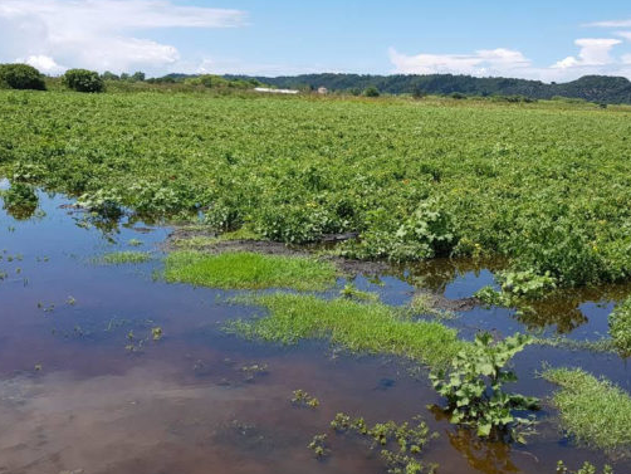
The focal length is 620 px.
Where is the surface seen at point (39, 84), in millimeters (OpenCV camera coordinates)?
(-30453, -16874, 72312)

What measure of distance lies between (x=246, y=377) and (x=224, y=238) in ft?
23.5

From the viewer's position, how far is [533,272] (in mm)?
11864

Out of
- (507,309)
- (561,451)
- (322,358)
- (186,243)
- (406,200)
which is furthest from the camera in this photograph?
(406,200)

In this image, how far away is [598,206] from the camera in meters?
17.1

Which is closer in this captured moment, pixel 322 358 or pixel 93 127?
pixel 322 358

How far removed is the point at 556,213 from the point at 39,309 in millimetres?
12030

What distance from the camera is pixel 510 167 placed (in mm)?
23713

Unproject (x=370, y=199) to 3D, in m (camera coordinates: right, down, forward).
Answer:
(1.56, -1.07, 17.42)

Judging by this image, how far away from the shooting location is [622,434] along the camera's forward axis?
705cm

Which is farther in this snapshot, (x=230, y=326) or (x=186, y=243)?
(x=186, y=243)

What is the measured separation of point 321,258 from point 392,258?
1602 mm

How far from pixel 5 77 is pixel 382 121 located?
151ft

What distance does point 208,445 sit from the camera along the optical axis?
699 centimetres

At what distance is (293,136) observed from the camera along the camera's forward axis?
3263cm

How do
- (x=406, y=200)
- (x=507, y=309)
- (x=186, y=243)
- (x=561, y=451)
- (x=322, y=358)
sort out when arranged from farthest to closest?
(x=406, y=200) > (x=186, y=243) > (x=507, y=309) > (x=322, y=358) > (x=561, y=451)

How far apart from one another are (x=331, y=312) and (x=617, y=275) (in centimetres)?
631

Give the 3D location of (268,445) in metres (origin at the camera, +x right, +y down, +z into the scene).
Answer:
(-0.52, 2.35, 6.98)

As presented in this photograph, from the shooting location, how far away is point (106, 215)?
58.9ft

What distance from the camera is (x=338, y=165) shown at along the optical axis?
76.4 feet

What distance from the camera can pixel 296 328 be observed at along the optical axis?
9.97 meters

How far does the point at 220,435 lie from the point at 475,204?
11864 mm

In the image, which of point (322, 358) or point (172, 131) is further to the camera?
point (172, 131)
